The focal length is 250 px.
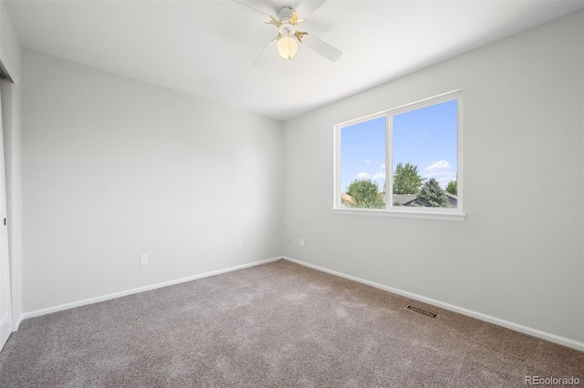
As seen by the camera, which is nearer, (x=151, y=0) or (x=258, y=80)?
(x=151, y=0)

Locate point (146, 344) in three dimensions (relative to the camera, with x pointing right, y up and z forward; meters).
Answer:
(-1.07, -1.11, 1.82)

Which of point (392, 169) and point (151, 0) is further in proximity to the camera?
point (392, 169)

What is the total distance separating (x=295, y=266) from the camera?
3793mm

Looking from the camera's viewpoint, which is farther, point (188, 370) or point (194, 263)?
point (194, 263)

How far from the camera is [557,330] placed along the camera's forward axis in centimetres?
181

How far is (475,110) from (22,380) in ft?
12.5

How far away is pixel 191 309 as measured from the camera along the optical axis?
2.39 metres

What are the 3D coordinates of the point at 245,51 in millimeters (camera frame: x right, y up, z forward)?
(-423, 1285, 2219)

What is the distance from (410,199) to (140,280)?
316cm

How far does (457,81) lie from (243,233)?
3171 millimetres

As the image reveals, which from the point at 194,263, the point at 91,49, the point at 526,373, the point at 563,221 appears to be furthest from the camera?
the point at 194,263

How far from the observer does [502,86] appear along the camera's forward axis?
206cm

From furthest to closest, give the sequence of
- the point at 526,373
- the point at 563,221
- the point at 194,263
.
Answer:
the point at 194,263 → the point at 563,221 → the point at 526,373

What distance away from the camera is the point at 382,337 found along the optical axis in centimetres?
191

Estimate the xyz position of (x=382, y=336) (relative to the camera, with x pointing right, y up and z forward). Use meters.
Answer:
(0.71, -1.11, 1.92)

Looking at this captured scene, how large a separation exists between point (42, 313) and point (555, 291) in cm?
425

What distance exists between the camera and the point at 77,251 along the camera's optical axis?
2.42 m

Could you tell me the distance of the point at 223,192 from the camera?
3.54 m

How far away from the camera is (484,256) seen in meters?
2.15

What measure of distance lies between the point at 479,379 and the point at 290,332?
1.24m

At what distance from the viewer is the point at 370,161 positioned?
3.13 metres

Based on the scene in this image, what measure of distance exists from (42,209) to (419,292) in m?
3.74
